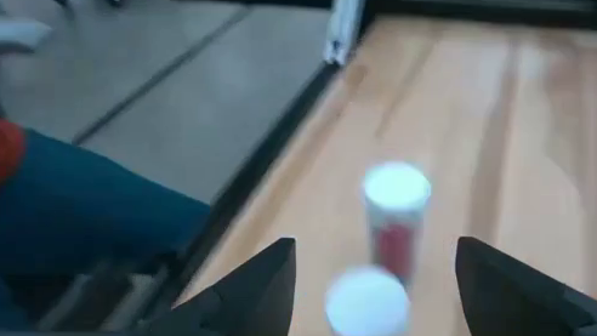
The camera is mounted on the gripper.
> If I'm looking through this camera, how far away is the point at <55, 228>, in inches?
about 23.8 in
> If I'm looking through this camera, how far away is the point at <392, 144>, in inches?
about 10.5 in
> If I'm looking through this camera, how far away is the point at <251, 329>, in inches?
about 2.8 in
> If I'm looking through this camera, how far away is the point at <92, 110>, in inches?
about 78.1 in
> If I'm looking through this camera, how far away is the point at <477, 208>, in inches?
about 8.5 in
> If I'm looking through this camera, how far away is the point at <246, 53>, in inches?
about 86.6 in
